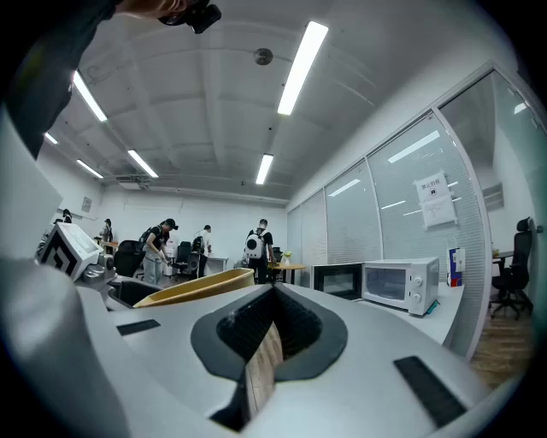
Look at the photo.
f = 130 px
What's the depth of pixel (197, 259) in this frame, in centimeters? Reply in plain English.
From the lens, pixel (197, 259) is about 273.1 centimeters away.

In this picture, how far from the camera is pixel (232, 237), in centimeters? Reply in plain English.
Pixel (232, 237) appears at a camera distance of 390.6 centimeters.

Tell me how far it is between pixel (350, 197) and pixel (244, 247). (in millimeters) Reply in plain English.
Between pixel (350, 197) and pixel (244, 247), the distance is 3232 millimeters.

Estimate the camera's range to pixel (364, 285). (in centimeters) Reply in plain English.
Pixel (364, 285) is at a depth of 68.3 centimeters.

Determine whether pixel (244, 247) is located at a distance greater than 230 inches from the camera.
No

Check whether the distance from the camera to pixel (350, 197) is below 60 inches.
No

